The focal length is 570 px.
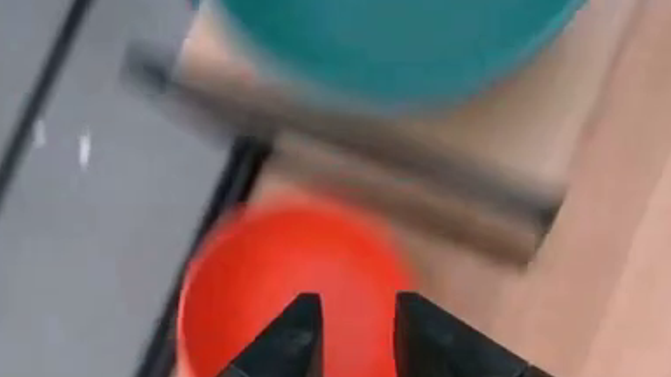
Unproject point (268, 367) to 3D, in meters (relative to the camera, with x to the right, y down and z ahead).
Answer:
(-0.008, 0.022, 0.069)

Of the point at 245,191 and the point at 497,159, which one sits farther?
the point at 245,191

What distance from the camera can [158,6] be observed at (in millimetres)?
1529

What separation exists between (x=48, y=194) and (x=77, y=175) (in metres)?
0.107

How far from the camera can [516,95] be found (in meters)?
0.390

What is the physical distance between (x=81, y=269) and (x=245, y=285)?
3.995 feet

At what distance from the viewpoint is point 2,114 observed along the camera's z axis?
1615mm

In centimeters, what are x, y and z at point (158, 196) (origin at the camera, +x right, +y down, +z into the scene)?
(-44.9, 2.0, 141.6)

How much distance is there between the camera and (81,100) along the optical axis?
154.3 centimetres

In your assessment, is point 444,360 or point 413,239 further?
point 413,239

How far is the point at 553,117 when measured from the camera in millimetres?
380

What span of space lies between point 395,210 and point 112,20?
142.9 cm

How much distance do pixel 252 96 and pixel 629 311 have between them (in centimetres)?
25.8

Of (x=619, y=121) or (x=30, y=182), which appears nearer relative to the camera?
(x=619, y=121)

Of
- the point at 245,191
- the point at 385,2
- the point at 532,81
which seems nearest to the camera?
the point at 385,2

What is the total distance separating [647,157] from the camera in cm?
36.0

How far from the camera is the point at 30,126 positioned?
157.7 centimetres

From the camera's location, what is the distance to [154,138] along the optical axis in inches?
57.18

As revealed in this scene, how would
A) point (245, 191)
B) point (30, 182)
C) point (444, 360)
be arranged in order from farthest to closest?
point (30, 182) → point (245, 191) → point (444, 360)

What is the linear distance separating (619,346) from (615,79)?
6.68 inches

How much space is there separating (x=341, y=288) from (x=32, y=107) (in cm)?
151.2

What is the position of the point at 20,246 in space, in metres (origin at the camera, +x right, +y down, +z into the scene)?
(-0.866, 0.160, 1.508)

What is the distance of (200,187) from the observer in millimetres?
1386
